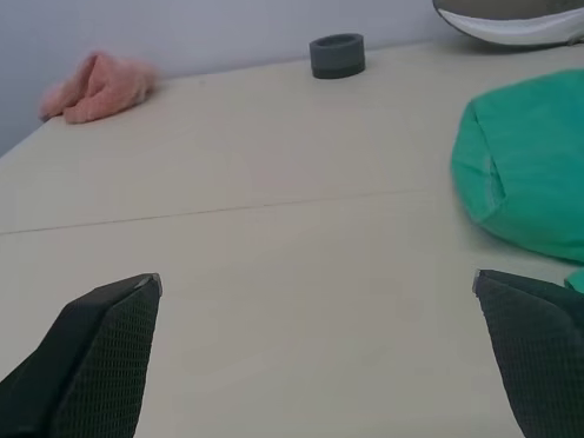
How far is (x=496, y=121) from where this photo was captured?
32.9 cm

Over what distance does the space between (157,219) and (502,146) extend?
23.5 centimetres

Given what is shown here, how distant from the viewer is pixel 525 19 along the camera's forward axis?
1.634 feet

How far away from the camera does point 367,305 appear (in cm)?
21.7

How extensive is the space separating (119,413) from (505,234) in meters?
0.21

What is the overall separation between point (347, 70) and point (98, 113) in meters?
0.30

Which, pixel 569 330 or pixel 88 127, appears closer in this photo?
pixel 569 330

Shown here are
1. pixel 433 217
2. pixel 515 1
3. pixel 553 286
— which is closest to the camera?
pixel 553 286

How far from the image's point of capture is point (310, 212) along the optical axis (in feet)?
0.99

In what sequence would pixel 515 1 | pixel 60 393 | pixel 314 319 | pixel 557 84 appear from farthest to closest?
pixel 515 1 > pixel 557 84 > pixel 314 319 > pixel 60 393

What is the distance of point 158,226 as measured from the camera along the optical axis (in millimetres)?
320

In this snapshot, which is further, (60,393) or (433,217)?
(433,217)

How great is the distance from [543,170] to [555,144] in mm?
37

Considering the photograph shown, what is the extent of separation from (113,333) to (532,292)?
0.236 ft

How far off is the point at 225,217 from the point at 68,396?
10.12 inches

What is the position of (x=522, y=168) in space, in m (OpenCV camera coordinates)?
(0.129, -0.028, 0.263)

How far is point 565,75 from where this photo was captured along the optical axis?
354 mm

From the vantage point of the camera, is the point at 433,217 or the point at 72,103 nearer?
the point at 433,217

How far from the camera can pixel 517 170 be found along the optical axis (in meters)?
0.26

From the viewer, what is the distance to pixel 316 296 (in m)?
0.23

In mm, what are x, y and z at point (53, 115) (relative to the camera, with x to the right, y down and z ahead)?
(-314, -136, 609)

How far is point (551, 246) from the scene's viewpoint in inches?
9.07

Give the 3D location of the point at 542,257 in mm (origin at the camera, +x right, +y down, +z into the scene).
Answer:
(123, 19, 228)
